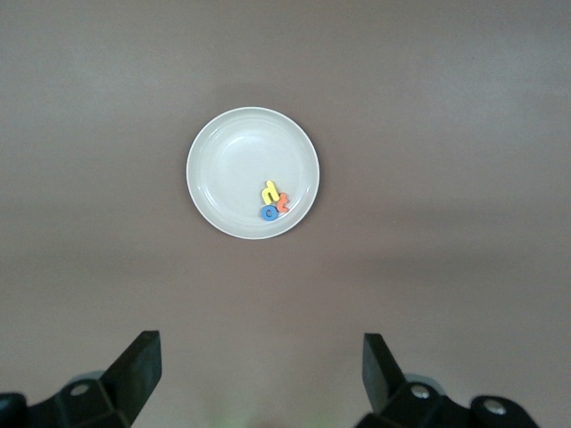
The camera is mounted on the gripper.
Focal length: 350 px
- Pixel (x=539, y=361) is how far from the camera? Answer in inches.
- 24.0 in or so.
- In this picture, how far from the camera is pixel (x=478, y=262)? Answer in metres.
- 0.568 m, roughly.
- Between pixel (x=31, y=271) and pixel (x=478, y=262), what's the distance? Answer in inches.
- Roughly 29.5 in in a straight line.
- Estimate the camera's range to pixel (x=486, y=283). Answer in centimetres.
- Its depth is about 57.6 cm.
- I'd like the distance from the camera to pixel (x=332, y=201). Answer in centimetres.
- I'd estimate 54.7 cm.
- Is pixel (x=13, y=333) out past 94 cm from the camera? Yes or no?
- No
